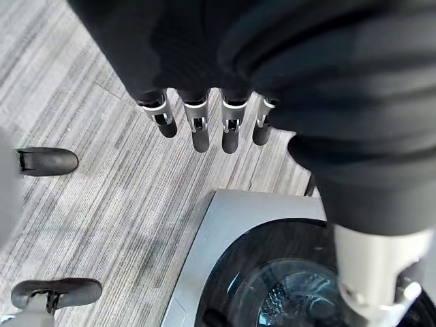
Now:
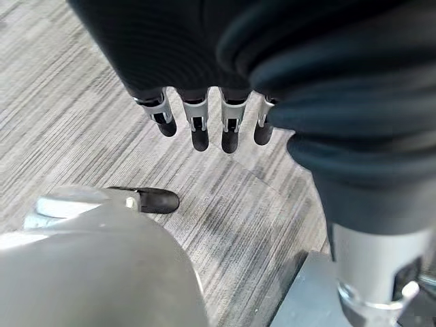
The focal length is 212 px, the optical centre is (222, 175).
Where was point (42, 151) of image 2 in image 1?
out of view
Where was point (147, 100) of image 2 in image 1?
on the gripper
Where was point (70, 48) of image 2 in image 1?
out of view
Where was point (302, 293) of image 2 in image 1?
[211, 223]
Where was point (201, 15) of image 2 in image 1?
on the gripper
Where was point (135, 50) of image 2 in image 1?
on the gripper
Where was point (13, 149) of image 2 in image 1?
out of view
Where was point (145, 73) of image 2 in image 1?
on the gripper
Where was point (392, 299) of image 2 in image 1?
on the gripper
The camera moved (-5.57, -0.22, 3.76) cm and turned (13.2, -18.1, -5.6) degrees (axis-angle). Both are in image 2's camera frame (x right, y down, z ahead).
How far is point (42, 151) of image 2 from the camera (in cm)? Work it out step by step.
Same point in image 1: out of view, so can't triangulate
Depth ≈ 50.4 cm
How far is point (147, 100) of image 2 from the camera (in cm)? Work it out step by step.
Same point in image 1: it moves with the camera, so can't triangulate
Depth ≈ 12.0 cm
